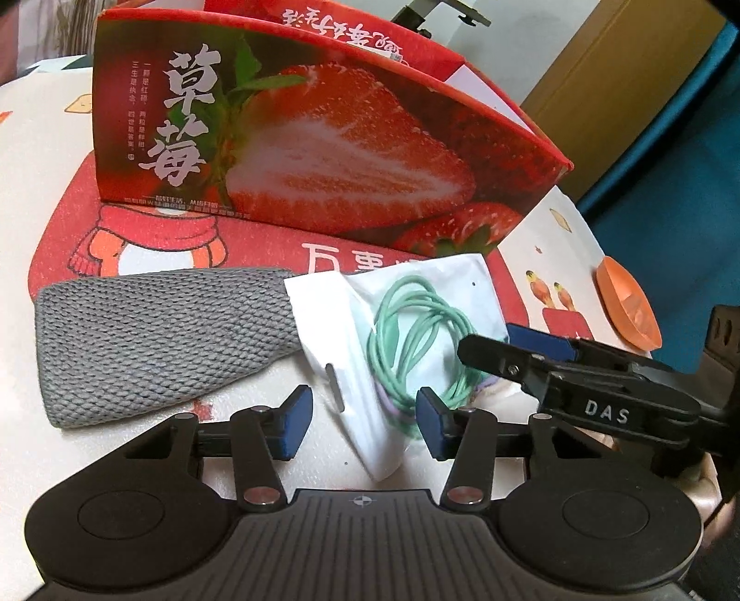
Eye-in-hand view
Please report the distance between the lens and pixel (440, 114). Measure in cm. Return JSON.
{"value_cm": 16.2}
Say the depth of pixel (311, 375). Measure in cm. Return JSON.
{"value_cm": 17.6}
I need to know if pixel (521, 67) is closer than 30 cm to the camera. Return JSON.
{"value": false}
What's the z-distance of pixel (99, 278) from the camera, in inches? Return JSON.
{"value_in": 5.3}
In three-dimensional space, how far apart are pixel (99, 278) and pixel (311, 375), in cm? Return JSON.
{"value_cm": 12.3}
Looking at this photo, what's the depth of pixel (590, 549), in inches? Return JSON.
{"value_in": 1.5}
